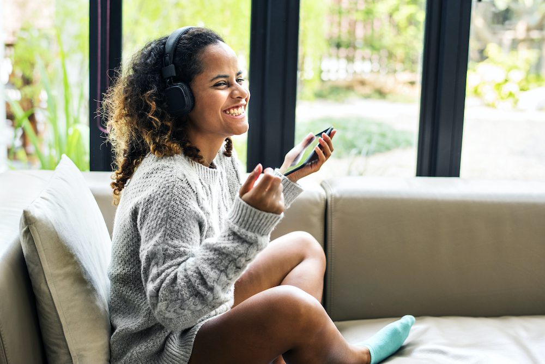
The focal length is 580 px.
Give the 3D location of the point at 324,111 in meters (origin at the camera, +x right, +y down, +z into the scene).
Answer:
(0.21, -0.28, 2.30)

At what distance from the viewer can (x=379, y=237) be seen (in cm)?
189

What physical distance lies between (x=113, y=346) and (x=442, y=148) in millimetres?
1552

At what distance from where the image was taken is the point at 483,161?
2.40 m

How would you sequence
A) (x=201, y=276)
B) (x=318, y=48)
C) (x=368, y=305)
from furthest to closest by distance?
(x=318, y=48) > (x=368, y=305) > (x=201, y=276)

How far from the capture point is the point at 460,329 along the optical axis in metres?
1.75

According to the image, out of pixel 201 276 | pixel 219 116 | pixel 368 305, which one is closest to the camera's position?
pixel 201 276

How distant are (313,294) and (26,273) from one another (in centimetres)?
74

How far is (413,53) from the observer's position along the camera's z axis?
7.57ft

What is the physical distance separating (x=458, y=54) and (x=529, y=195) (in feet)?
2.14

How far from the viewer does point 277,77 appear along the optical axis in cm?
221

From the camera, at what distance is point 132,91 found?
4.53 ft

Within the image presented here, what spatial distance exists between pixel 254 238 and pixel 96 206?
2.14 ft

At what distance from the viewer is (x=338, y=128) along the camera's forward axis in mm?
2322

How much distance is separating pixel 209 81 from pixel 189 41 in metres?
0.10

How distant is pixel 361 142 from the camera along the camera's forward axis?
2.34 meters

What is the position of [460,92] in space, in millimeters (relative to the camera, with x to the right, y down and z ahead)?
(750, -356, 2297)

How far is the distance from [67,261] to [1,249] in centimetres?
14

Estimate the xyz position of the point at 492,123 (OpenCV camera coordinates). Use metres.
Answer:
(0.90, -0.24, 2.37)

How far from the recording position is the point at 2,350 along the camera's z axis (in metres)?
1.06

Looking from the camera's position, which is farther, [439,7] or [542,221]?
[439,7]

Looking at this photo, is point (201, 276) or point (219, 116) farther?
point (219, 116)

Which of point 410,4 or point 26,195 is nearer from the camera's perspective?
point 26,195
